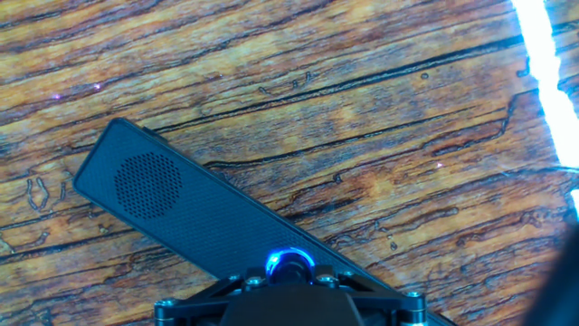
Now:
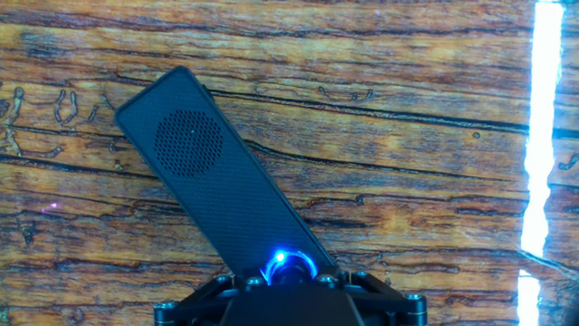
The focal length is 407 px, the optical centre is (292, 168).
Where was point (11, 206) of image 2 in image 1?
[22, 301]
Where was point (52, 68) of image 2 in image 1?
[11, 163]
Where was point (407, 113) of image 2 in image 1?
[350, 81]
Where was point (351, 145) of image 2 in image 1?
[309, 130]
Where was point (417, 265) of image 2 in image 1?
[415, 220]
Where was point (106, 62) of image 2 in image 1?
[57, 139]
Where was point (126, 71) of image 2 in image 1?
[77, 140]
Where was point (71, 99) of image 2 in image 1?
[39, 184]
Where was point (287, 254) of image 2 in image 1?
[281, 252]
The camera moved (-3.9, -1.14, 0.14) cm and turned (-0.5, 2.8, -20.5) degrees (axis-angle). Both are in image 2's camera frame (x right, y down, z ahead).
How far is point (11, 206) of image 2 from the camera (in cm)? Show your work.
Same point in image 1: (22, 301)
Lens distortion: small
Without the rotation = (22, 301) rotated by (0.5, -2.8, 20.5) degrees = (-37, 192)
Parallax in x = -37 - 11 = -48 px
Pixels from centre = -37 - 292 = -329 px
Depth = (focal length * move right - pixels from centre * move ahead) / parallax = (407 * (-3.9) - (-329) * 0.14) / (-48) = (-1587.3 - (-46.06)) / (-48) = -1541.24 / (-48) = 32.1 cm
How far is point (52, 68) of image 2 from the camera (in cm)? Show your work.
Same point in image 1: (11, 163)
Lens distortion: small
Without the rotation = (11, 163) rotated by (0.5, -2.8, 20.5) degrees = (2, 54)
Parallax in x = 2 - 52 = -50 px
Pixels from centre = 2 - 292 = -290 px
Depth = (focal length * move right - pixels from centre * move ahead) / parallax = (407 * (-3.9) - (-290) * 0.14) / (-50) = (-1587.3 - (-40.6)) / (-50) = -1546.7 / (-50) = 30.9 cm
